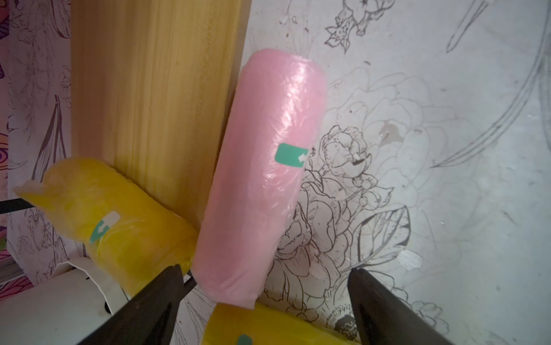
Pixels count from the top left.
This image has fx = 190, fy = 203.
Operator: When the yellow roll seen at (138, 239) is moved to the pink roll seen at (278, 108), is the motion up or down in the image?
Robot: up
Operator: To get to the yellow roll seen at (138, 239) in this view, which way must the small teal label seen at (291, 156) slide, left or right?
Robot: left
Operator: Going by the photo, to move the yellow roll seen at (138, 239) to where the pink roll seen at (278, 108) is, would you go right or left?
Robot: right
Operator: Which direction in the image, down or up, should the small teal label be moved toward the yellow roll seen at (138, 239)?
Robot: down
